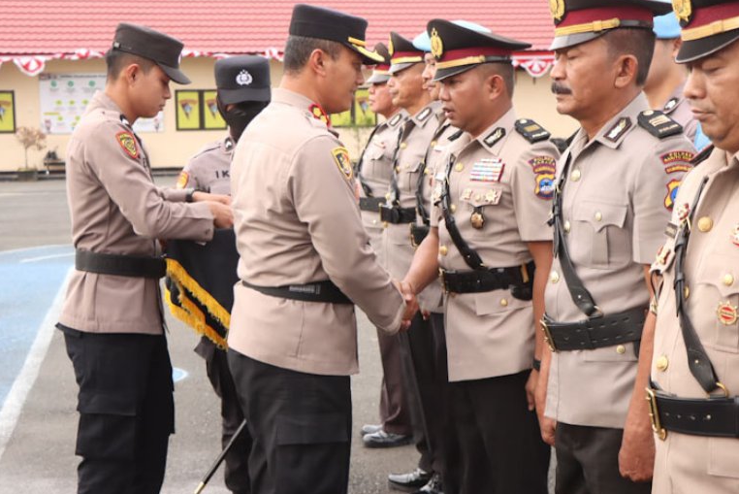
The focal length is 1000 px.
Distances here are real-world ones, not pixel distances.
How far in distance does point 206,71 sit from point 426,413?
23.1 m

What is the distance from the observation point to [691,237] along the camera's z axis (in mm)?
2265

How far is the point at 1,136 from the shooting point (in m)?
26.1

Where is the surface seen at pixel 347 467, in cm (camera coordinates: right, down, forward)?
(-8, 77, 350)

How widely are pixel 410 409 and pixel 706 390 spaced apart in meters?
3.23

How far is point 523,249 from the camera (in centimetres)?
368

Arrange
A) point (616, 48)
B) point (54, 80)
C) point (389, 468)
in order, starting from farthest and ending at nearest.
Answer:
point (54, 80)
point (389, 468)
point (616, 48)

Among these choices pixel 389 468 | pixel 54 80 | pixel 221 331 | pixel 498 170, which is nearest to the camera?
pixel 498 170

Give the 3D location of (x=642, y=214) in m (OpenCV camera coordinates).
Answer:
(0.79, -0.10, 2.88)

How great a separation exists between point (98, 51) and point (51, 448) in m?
21.3

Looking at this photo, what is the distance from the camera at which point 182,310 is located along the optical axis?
4420 millimetres

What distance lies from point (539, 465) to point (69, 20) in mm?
25707

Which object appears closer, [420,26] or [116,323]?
[116,323]

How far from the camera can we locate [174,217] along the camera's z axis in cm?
403

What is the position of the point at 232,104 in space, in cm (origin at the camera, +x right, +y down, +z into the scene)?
(-62, -65, 454)

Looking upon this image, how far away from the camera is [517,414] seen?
12.1 feet

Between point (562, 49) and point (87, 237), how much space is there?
211 cm

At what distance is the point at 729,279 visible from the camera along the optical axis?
6.85ft

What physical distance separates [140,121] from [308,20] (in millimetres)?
23771

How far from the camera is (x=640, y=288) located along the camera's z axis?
2.95m

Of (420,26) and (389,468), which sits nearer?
(389,468)

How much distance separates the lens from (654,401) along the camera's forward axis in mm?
2314

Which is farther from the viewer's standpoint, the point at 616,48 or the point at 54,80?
the point at 54,80
